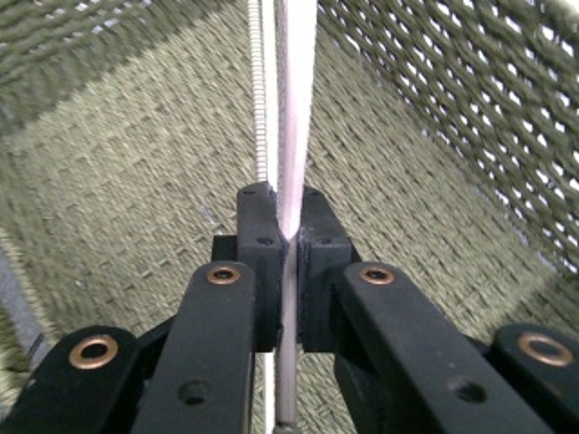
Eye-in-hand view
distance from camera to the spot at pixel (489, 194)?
26.5 cm
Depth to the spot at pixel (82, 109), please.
27.3 cm
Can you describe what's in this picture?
A black two-jaw gripper holds a thin, pale, upright item over what looks like the inside of an olive-green woven basket.
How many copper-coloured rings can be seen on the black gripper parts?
Four
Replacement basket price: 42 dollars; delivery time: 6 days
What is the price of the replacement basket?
42 dollars
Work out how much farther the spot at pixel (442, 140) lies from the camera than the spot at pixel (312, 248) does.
18.8 cm
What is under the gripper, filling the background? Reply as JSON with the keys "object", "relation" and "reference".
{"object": "green woven surface", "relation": "under", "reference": "gripper"}
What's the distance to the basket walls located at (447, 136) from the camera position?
26.6 cm
